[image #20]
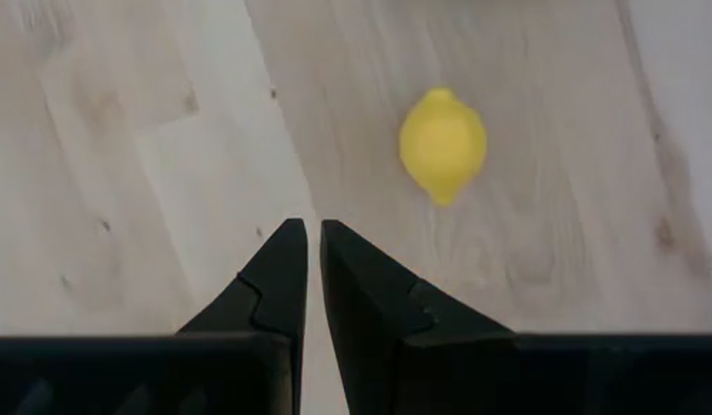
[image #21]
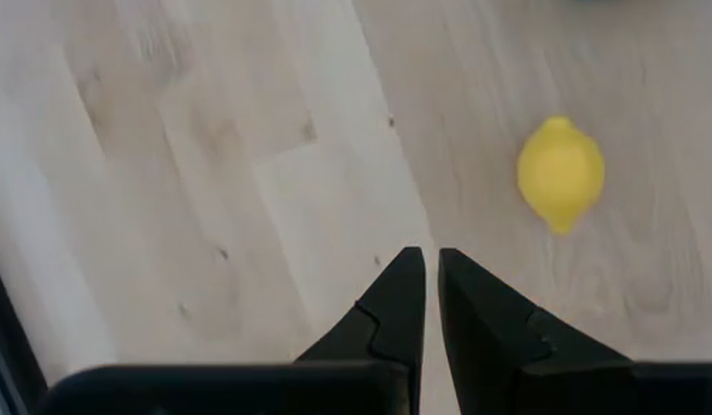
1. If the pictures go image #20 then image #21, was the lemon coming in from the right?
no
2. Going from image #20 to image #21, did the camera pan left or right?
left
